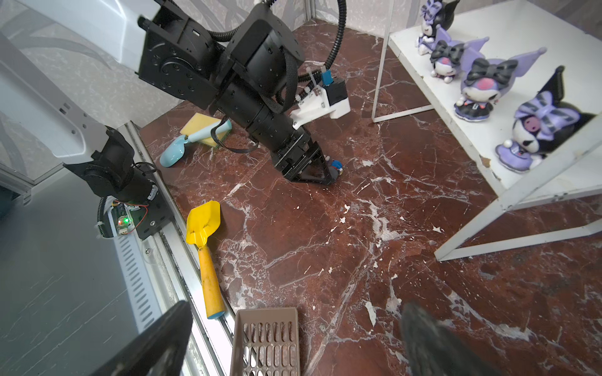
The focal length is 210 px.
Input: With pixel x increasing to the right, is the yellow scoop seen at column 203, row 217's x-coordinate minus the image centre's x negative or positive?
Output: negative
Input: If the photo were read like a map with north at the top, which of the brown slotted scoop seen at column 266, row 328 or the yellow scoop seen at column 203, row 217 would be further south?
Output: the brown slotted scoop
